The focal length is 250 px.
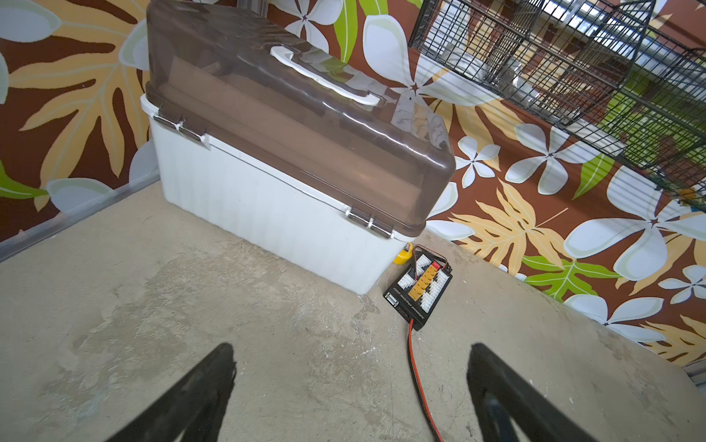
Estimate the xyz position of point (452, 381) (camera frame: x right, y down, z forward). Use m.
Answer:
(0.131, 0.198, 0.322)

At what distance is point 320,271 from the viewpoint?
1.108 ft

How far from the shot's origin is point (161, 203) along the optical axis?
0.34 meters

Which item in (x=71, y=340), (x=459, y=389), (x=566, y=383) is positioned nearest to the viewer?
(x=71, y=340)

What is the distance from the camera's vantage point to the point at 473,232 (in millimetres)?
571

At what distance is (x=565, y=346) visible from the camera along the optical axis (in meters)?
0.46

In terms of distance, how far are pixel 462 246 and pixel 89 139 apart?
68.1cm

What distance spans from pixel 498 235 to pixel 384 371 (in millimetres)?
416

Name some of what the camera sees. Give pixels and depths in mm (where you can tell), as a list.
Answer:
- black connector board (420, 291): 380 mm
- white box (267, 214): 299 mm
- red wire (415, 369)

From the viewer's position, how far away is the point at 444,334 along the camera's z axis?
0.37 meters

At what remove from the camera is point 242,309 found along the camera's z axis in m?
0.28

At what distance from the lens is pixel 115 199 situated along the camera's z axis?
37.2cm

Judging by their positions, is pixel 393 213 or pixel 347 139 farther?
pixel 393 213

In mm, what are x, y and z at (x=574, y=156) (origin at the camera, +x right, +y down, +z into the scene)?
(402, -105, 445)

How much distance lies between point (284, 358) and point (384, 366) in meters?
0.12

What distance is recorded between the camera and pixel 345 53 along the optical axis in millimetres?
460

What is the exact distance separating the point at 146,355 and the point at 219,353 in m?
0.21
